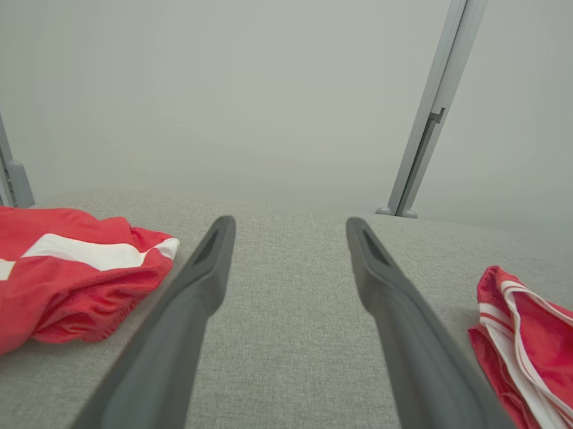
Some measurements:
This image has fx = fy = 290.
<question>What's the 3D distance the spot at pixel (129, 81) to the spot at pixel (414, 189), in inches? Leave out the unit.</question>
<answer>27.9</answer>
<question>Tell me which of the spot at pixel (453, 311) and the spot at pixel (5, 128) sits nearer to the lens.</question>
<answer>spot at pixel (453, 311)</answer>
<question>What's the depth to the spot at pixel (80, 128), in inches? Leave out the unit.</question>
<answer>27.4</answer>
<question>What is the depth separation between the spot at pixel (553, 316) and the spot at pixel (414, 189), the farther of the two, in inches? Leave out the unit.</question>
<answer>20.2</answer>
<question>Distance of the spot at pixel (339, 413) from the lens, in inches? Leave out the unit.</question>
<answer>7.4</answer>
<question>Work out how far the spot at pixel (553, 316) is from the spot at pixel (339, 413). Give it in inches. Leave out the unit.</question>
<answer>6.8</answer>
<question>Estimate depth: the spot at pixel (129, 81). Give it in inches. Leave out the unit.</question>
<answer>24.9</answer>
